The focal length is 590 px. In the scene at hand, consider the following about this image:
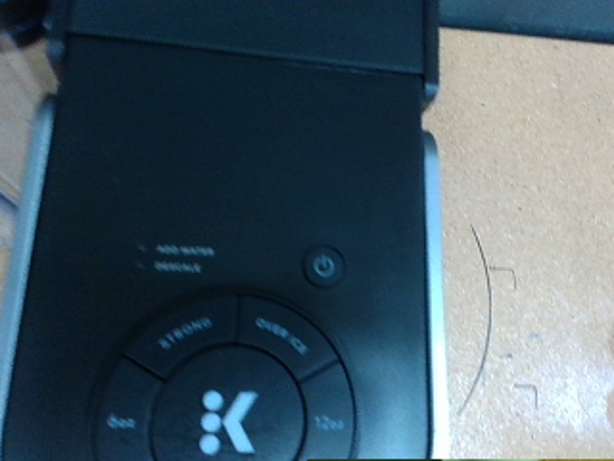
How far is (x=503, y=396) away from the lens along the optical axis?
48.5 cm

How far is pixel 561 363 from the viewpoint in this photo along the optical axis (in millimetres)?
501

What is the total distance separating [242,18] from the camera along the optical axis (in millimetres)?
184

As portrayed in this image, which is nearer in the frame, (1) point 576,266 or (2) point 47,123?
(2) point 47,123

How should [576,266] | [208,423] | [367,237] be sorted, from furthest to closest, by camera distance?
1. [576,266]
2. [367,237]
3. [208,423]

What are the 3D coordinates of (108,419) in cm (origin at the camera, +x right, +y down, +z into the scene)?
(-5.2, 4.7, 14.7)

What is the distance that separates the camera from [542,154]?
544 millimetres

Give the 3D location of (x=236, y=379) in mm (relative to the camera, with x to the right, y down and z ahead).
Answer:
(-21, 39, 154)

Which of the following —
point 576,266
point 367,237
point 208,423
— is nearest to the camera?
point 208,423

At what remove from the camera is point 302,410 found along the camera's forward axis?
15.5cm

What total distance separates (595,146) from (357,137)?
455mm

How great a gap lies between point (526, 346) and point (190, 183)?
1.344 feet

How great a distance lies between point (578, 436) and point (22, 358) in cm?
46.8

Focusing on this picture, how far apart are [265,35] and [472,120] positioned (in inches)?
15.45

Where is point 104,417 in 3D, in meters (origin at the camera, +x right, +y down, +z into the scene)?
(-0.053, 0.046, 0.147)

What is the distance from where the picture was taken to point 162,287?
6.22 inches

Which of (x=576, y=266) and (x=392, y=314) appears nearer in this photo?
(x=392, y=314)

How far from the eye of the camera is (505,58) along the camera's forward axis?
1.843ft

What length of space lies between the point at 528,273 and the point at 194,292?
16.43 inches

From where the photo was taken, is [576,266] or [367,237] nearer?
[367,237]

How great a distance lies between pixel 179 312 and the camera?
0.513 feet

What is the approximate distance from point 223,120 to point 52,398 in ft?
0.287

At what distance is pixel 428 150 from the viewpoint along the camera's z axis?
184 millimetres
